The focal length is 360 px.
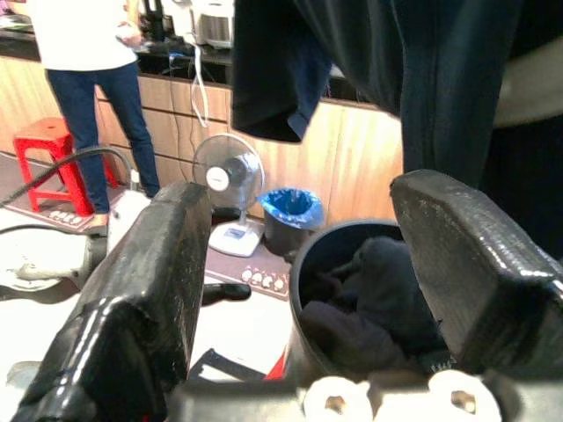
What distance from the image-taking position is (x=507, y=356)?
63 mm

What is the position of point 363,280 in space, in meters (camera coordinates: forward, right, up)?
(0.391, 0.090, -0.081)

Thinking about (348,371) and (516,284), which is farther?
(348,371)

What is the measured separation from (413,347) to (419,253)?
289 mm

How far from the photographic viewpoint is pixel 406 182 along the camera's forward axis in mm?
90

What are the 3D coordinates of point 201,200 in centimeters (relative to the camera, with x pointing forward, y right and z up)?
(8.8, -2.0, 0.2)

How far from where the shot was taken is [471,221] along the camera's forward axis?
0.066 metres

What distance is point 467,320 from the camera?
68mm

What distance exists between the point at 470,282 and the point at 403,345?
0.304 meters

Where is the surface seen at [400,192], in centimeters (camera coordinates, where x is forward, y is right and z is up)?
(9.4, 3.1, 0.4)

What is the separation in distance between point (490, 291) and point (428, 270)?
0.023 meters

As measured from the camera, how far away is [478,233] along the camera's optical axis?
64 millimetres

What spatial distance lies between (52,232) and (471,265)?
0.355 metres

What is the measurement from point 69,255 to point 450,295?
32.4 centimetres

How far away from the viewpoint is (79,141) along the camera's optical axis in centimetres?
152.6

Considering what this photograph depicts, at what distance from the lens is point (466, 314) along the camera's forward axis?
0.068 meters

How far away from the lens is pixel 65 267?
30.4cm

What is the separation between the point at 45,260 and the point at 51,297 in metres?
0.037

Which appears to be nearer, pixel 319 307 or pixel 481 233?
pixel 481 233

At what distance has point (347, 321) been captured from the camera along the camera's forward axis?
0.345m

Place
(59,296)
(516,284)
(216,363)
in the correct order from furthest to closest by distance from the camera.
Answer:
(216,363) → (59,296) → (516,284)

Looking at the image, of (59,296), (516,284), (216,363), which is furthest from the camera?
(216,363)

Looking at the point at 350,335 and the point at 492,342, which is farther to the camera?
the point at 350,335
